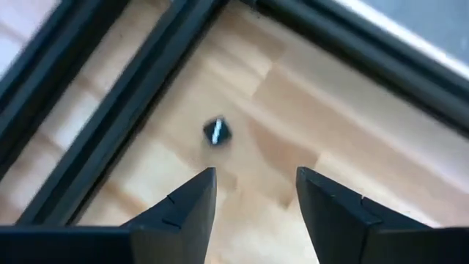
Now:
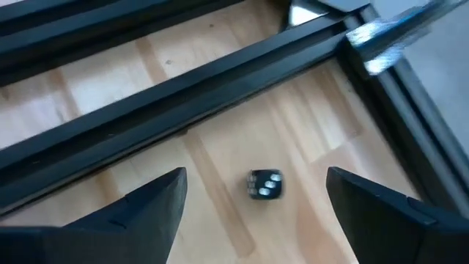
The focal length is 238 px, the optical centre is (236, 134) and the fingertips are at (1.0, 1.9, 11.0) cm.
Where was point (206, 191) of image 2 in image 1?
[180, 159]
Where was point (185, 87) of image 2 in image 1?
[118, 95]
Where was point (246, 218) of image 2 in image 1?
[220, 162]
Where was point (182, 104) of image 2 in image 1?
[123, 109]
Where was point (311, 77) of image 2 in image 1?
[220, 27]
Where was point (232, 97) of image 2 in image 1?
[155, 84]
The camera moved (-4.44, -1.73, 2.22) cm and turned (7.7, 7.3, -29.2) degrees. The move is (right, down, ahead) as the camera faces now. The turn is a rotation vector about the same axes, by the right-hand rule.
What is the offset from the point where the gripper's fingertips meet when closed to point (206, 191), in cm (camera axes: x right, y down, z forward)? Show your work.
Match in image 1: (180, 159)
Lens distortion: small
Corrected for the turn = (180, 159) rotated by (-7.7, -7.3, 29.2) degrees = (133, 152)
Disparity in x = 133 - 206 = -73 px
Pixels from centre = 133 - 236 = -103 px
Depth = (focal length · move right - pixels from centre · move ahead) / disparity = (238 · (-4.44) - (-103) · 2.22) / (-73) = (-1056.72 - (-228.66)) / (-73) = -828.06 / (-73) = 11.3 cm
Right of the camera = (x - centre x) · depth / focal length = (206 - 236) · 11.3 / 238 = -1.4 cm
Down from the camera = (y - centre y) · depth / focal length = (191 - 134) · 11.3 / 238 = 2.7 cm
Offset = (right, down, depth) - fingertips = (-1.4, 2.7, 11.3) - (1.0, 1.9, 11.0) = (-2.4, 0.8, 0.3) cm
Between the fingers? maybe
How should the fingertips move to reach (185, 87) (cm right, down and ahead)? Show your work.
Match in image 1: (118, 95)
Lens distortion: small
Corrected for the turn = (118, 95) rotated by (-7.7, -7.3, 29.2) degrees = (111, 63)
Disparity in x = 111 - 185 = -74 px
Pixels from centre = 111 - 236 = -125 px
Depth = (focal length · move right - pixels from centre · move ahead) / disparity = (238 · (-4.44) - (-125) · 2.22) / (-74) = (-1056.72 - (-277.5)) / (-74) = -779.22 / (-74) = 10.5 cm
Right of the camera = (x - centre x) · depth / focal length = (185 - 236) · 10.5 / 238 = -2.2 cm
Down from the camera = (y - centre y) · depth / focal length = (87 - 134) · 10.5 / 238 = -2.1 cm
Offset = (right, down, depth) - fingertips = (-2.2, -2.1, 10.5) - (1.0, 1.9, 11.0) = (-3.2, -4.0, -0.5) cm
Between the fingers? no
